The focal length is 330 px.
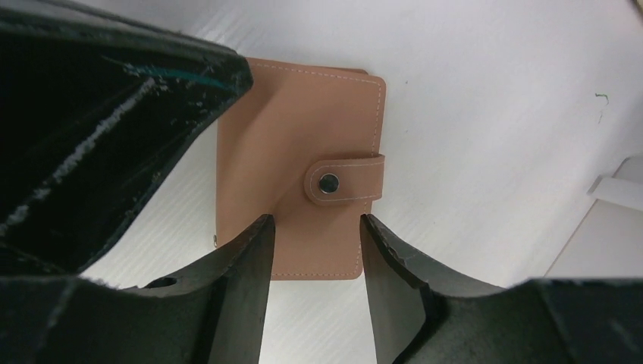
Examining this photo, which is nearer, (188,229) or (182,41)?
(182,41)

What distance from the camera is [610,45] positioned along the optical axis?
7.20 inches

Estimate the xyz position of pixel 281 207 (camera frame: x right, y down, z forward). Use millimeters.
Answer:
(-18, 11, 156)

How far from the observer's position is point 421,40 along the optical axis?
167 millimetres

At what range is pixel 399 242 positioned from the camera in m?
0.108

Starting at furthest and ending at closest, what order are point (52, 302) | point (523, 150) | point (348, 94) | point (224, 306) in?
point (523, 150)
point (348, 94)
point (224, 306)
point (52, 302)

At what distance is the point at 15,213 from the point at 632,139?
28.8 cm

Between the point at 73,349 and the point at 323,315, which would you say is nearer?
the point at 73,349

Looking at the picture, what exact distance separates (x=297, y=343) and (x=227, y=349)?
0.455ft

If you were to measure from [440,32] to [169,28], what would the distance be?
0.435 ft

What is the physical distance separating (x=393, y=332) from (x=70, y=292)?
7.0 centimetres

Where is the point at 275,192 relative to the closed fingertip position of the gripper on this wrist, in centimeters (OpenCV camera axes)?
(-1.9, -1.2, 0.4)

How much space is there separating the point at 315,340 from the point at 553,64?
0.211 metres

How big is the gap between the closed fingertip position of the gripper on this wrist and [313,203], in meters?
0.011

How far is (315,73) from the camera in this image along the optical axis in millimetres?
148

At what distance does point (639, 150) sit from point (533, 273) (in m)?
0.099

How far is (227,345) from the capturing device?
7.3 cm

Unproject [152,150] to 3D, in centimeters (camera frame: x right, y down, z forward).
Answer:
(-4.9, -0.9, 9.5)

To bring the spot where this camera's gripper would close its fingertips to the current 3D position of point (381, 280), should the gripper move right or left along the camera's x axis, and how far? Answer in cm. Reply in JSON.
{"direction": "right", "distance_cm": 2.0}

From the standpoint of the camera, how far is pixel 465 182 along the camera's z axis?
18.9cm

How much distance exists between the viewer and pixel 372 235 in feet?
0.381

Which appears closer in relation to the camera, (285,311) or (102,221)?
(102,221)

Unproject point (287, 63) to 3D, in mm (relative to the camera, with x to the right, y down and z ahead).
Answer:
(-14, -54, 146)

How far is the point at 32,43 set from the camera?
0.063 m

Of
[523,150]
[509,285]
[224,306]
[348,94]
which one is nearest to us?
[224,306]

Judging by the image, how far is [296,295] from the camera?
0.190 meters

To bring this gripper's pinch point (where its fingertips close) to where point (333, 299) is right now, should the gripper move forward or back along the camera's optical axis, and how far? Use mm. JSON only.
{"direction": "forward", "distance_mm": 45}
